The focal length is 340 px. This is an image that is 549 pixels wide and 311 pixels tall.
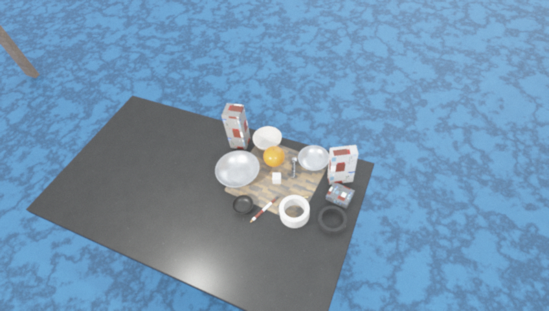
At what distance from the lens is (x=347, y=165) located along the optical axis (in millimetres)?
1209

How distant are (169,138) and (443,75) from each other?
207.5 centimetres

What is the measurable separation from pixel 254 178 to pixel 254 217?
0.483 ft

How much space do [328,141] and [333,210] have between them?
3.527ft

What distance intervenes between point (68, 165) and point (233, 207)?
2.531 feet

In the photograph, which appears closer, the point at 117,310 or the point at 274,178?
the point at 274,178

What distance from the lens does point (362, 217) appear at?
1904 mm

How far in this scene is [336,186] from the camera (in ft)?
4.136

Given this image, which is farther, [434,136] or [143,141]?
[434,136]

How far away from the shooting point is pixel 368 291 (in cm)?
166.7

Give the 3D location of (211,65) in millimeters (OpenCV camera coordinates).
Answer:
(-522, -742, 2822)

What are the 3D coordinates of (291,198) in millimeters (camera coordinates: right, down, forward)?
(61, 154, 1221)

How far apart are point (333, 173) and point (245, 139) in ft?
1.281

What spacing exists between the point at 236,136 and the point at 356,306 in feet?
3.275

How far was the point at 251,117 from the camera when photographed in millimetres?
2431

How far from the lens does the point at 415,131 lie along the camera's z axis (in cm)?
223.9

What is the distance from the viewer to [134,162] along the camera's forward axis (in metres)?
1.437

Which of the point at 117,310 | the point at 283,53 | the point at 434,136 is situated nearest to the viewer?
the point at 117,310

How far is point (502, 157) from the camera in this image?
207.0cm

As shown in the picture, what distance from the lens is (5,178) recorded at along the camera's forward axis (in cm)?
226.9

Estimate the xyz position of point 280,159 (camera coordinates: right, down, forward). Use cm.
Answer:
(2.4, 1.6, 132.2)

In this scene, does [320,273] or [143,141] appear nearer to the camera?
[320,273]

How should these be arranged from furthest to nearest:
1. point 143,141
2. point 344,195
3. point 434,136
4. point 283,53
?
point 283,53 > point 434,136 > point 143,141 > point 344,195
